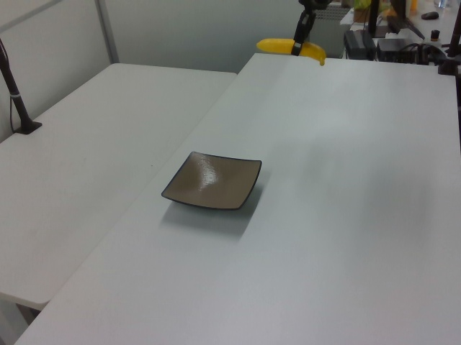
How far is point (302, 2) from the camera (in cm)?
109.0
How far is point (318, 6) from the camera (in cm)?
108.3
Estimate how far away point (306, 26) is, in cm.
108.5
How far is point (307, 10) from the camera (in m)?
1.09
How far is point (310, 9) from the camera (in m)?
1.09
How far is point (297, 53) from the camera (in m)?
1.17
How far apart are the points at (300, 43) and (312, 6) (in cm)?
9.8
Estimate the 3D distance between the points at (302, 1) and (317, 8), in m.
0.04
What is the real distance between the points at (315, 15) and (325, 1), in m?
0.06
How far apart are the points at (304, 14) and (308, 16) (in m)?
0.01
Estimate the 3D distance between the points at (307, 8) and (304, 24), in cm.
4.3
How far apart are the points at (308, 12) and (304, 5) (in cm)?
2.0
